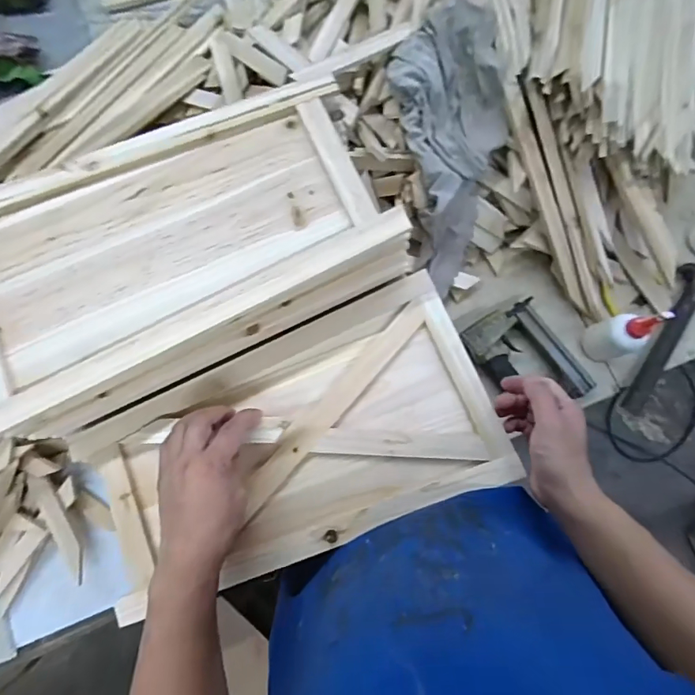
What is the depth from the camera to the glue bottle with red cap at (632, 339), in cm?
65.8
